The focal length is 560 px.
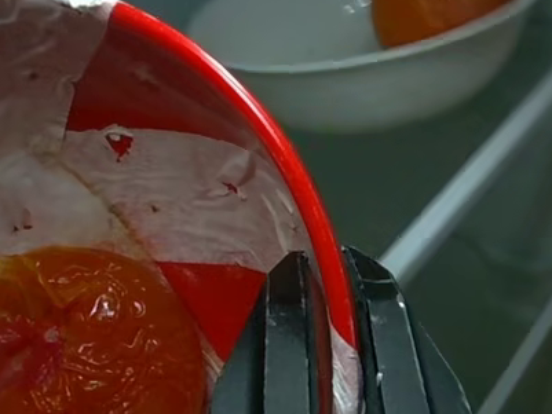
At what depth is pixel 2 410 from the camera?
0.384 feet

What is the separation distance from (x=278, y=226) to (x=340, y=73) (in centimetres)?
12.2

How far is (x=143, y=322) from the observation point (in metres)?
0.123

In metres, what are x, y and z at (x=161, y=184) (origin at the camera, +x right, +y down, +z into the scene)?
(-0.026, -0.005, 0.129)

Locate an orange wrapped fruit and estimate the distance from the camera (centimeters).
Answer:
(47, 402), 11.5 centimeters

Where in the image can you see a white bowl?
(303, 65)

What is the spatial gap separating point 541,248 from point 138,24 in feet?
1.215

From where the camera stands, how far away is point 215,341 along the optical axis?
134 millimetres

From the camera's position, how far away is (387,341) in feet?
0.247

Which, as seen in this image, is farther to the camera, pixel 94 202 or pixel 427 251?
pixel 427 251

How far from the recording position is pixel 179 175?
0.412ft

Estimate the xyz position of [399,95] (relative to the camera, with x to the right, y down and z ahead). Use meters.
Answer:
(0.051, -0.045, 0.228)

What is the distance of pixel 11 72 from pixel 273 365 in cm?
7.5

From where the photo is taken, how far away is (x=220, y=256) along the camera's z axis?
129 mm

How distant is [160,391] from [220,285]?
0.088 ft

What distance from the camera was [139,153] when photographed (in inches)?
4.98

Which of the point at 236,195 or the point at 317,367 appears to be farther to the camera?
the point at 236,195

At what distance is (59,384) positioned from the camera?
4.56 inches

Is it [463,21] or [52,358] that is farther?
[463,21]

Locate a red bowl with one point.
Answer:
(198, 105)
